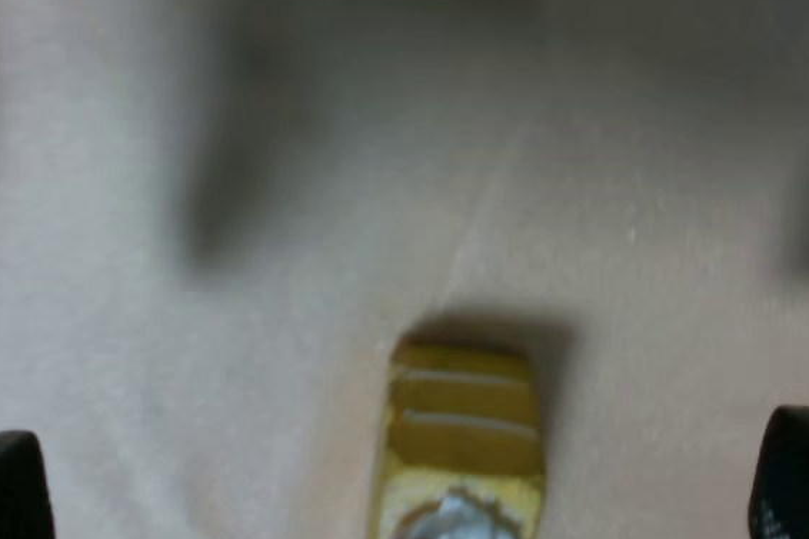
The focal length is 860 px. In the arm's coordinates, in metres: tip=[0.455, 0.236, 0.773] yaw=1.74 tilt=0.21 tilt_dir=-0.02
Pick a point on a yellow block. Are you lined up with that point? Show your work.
Yellow block: at (462, 428)
Going straight down, the gripper lands at: (390, 398)
Gap right in the image ≈ 0.012 m
Gap up in the image ≈ -0.006 m
Image right, in the arm's axes = (cos(yaw), sin(yaw)) = (cos(1.74), sin(1.74)) = (-0.168, 0.986)
Image up, in the arm's axes = (-sin(yaw), cos(yaw)) = (-0.986, -0.168)
Move = gap right × image right + gap up × image up = 0.012 × (-0.168, 0.986) + (-0.006) × (-0.986, -0.168) = (0.004, 0.013) m
New position = tip + move = (0.455, 0.236) + (0.004, 0.013) = (0.459, 0.249) m
Length of the move = √(0.004² + 0.013²) = 0.014 m
Lined up (within 0.02 m)? 0.014 < 0.02, so yes
